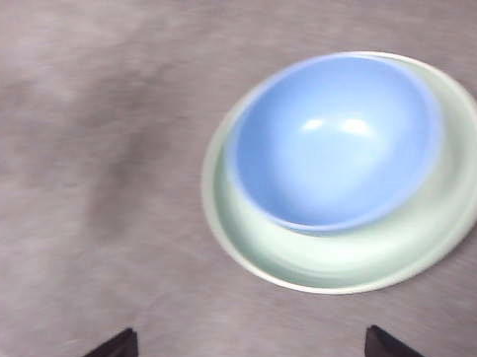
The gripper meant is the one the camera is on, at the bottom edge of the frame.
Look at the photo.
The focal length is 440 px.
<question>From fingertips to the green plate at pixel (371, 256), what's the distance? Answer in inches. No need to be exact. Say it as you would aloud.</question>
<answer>eight inches</answer>
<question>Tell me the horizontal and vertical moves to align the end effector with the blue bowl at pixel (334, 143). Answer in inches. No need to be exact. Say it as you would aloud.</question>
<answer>three inches to the right; zero inches up</answer>
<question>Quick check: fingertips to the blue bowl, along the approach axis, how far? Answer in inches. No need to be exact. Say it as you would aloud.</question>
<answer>ten inches</answer>
